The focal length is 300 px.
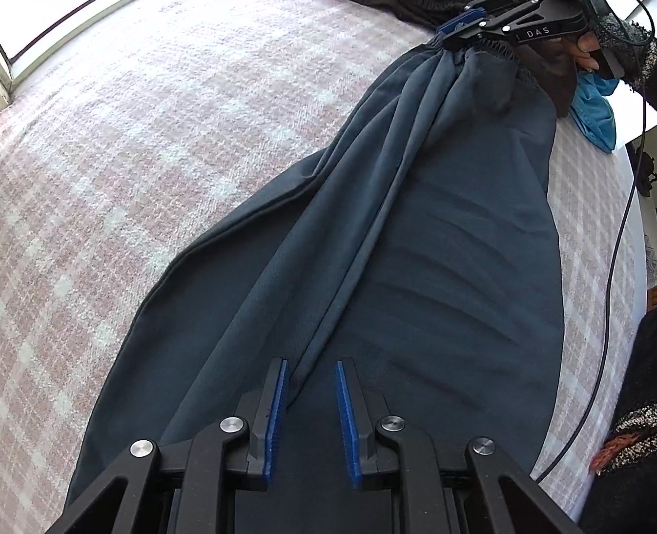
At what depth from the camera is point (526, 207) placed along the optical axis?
0.19 m

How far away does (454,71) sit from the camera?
20.4 cm

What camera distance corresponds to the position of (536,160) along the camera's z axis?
0.690 ft

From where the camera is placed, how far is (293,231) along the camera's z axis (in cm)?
14.7

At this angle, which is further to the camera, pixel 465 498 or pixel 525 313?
pixel 525 313

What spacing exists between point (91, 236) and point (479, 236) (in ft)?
0.80

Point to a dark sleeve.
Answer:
(630, 49)

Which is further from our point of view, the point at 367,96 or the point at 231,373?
the point at 367,96

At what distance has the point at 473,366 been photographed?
150 mm

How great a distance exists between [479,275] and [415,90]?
0.463ft

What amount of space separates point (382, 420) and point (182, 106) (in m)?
0.23

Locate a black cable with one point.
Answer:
(612, 266)

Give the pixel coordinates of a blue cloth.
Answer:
(596,118)

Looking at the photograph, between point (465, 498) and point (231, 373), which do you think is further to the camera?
point (231, 373)

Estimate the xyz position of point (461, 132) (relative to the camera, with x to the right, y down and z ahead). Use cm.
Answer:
(10.1, -10.2, 19.5)

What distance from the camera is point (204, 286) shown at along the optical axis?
13.9 centimetres

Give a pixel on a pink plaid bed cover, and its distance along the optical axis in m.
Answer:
(146, 151), 0.165 m

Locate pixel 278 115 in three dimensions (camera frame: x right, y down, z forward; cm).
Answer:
(-3.3, -10.6, 18.9)

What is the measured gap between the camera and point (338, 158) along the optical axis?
6.47 inches

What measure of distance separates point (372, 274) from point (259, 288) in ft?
0.18

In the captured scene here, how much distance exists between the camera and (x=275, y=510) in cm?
11.0
